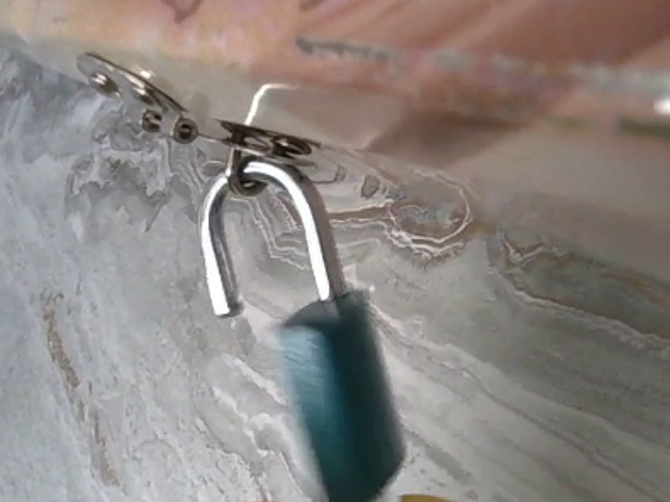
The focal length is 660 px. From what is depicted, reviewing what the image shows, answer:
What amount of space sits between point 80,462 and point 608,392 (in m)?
0.195

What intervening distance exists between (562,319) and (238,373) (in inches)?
3.74

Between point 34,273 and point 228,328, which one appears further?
point 34,273

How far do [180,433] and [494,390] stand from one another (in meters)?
0.107

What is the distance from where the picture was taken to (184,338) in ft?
0.674

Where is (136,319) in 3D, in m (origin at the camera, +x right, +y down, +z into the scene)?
(-0.070, 0.024, 0.232)

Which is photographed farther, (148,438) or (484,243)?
(148,438)

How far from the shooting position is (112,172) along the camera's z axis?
28.1 centimetres

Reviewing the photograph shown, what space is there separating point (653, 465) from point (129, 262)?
195mm

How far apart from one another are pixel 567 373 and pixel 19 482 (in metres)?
0.244

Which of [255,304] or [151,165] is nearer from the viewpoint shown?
[255,304]

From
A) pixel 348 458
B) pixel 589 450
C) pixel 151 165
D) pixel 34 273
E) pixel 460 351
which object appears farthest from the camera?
pixel 34 273

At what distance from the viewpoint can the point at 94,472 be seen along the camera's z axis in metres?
0.226

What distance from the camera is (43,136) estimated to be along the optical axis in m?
0.364

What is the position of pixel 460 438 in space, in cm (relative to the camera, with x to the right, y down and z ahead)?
(2.4, 3.6, 12.5)

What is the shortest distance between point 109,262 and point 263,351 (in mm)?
113

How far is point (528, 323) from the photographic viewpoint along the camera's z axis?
0.399 ft

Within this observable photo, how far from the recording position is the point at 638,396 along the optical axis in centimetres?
10.4

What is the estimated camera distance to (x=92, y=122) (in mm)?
314

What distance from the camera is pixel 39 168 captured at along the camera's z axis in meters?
0.355

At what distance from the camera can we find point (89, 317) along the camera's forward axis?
0.261m

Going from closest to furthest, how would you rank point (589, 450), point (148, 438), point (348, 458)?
point (348, 458), point (589, 450), point (148, 438)

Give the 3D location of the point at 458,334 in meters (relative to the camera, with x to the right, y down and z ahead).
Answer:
(0.025, 0.017, 0.132)
